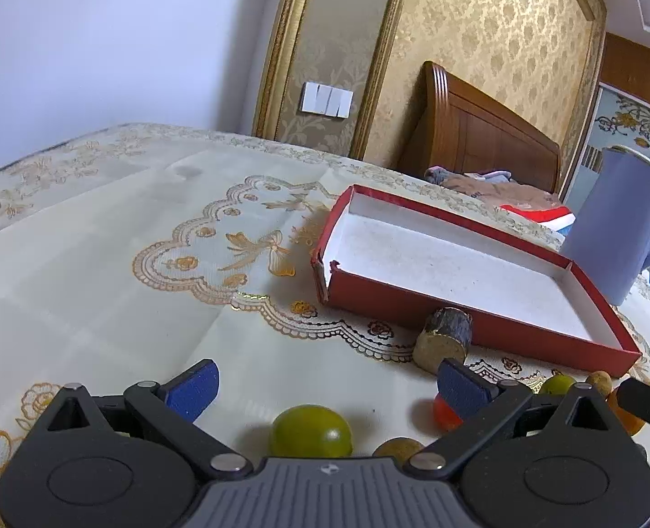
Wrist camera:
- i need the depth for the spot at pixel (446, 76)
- 45.2 in.
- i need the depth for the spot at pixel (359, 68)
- 37.3 in.
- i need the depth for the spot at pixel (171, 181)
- 14.8 in.
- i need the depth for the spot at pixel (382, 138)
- 47.1 in.
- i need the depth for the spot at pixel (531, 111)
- 68.1 in.
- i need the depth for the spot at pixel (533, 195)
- 60.2 in.
